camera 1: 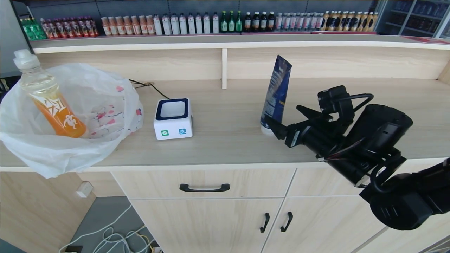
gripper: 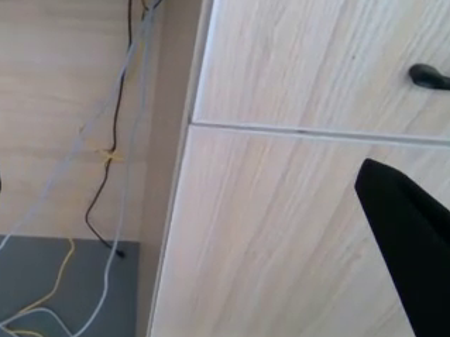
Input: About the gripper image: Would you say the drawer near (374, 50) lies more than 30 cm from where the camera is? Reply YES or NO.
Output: YES
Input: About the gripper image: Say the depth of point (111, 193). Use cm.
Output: 107.3 cm
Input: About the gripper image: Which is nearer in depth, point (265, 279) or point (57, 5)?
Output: point (265, 279)
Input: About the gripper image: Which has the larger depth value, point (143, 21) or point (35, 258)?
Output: point (35, 258)
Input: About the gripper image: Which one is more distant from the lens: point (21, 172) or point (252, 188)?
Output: point (21, 172)
